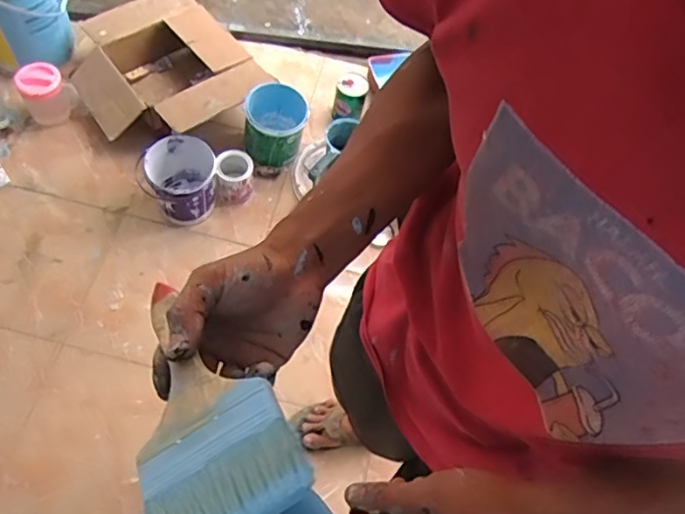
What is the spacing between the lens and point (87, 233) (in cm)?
157.8

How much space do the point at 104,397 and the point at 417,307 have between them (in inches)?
43.65

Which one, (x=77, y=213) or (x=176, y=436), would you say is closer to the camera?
(x=176, y=436)

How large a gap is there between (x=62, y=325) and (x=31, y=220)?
335 mm

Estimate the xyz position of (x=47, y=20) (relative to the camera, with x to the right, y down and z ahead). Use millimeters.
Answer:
(-856, -686, 1647)

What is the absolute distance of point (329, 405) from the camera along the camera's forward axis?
1.39 meters

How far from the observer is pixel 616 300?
0.954 ft

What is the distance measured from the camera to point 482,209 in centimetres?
34.7

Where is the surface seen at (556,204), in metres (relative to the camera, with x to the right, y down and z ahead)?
(0.105, -0.025, 0.289)

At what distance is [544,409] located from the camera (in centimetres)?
39.9

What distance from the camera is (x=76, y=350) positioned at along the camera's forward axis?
140.2 cm

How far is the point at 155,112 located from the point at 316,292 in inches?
51.85

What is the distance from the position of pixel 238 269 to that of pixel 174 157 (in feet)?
4.02

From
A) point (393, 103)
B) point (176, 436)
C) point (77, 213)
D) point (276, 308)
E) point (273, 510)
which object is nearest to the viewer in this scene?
point (273, 510)

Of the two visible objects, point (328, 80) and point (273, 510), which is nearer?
point (273, 510)

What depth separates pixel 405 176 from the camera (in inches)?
18.31

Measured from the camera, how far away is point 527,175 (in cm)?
29.6

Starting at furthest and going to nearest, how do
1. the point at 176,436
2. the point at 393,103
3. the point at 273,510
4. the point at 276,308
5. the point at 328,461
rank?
the point at 328,461 → the point at 393,103 → the point at 276,308 → the point at 176,436 → the point at 273,510

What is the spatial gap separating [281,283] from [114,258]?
122.4cm

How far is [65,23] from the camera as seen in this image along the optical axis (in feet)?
5.58

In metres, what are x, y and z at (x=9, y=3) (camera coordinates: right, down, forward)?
(-0.906, -0.687, 1.537)

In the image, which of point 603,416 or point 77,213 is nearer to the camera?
point 603,416

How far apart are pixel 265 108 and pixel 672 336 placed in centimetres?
151.7
